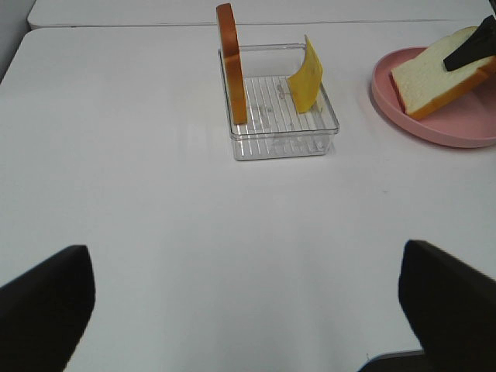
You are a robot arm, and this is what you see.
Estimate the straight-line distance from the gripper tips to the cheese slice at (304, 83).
approx. 0.445 metres
